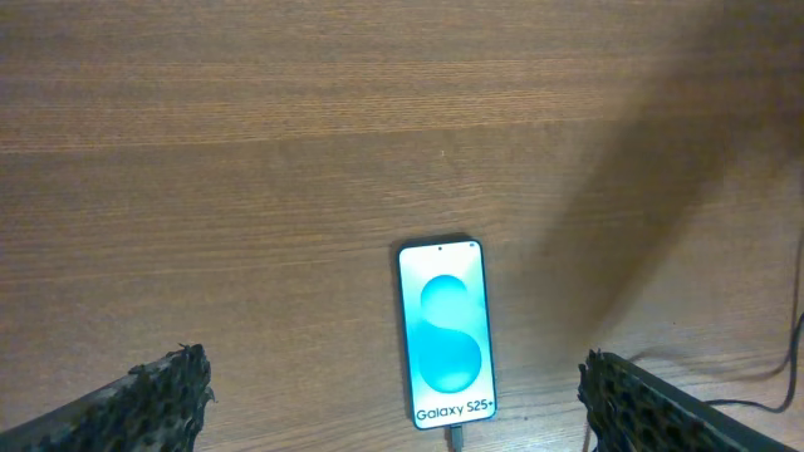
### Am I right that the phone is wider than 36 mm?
yep

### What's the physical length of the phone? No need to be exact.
The actual length of the phone is close to 159 mm.

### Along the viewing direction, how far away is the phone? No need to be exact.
Measured from the camera, the phone is 352 mm away.

